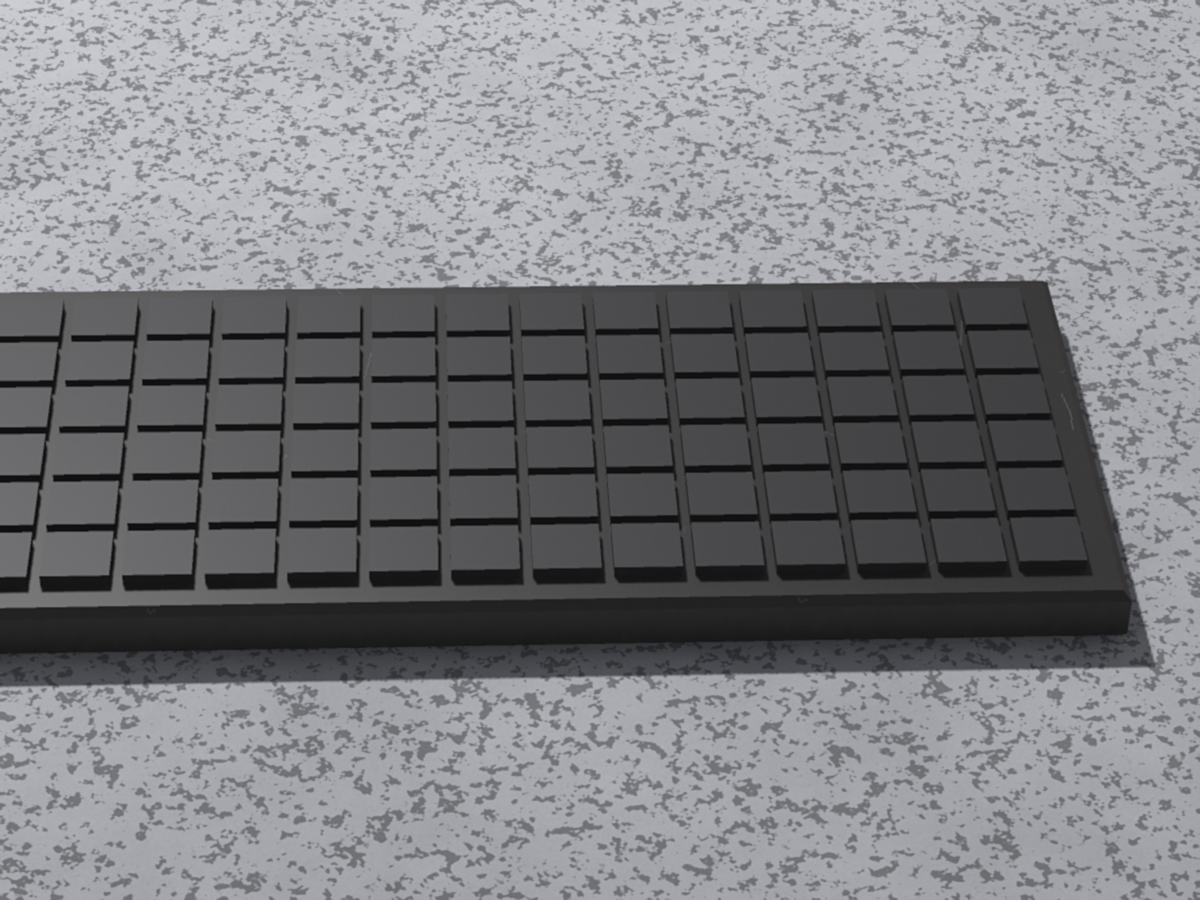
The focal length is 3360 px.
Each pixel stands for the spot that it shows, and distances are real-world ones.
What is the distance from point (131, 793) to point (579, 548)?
4.74 inches

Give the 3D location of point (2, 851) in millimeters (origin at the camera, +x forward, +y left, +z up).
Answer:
(729, 130, -87)

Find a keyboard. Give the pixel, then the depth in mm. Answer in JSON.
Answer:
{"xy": [545, 467], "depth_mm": 812}

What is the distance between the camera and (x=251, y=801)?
0.74 m

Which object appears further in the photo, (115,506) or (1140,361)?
(1140,361)

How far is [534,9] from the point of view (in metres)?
1.02

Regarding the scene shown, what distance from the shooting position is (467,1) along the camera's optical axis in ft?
3.35

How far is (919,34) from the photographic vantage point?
3.311ft

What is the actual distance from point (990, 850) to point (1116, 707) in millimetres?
58

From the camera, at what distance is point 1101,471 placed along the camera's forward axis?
84.2 cm

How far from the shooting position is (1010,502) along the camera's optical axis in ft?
2.64

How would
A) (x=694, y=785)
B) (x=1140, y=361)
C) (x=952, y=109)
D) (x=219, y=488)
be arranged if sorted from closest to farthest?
(x=694, y=785) → (x=219, y=488) → (x=1140, y=361) → (x=952, y=109)

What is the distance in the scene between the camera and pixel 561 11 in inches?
40.00

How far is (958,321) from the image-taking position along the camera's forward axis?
86.8 centimetres

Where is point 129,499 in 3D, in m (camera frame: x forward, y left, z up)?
(0.799, 0.112, -0.012)

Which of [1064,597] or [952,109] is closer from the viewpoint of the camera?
[1064,597]

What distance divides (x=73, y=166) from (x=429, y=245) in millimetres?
108

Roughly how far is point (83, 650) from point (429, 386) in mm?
115
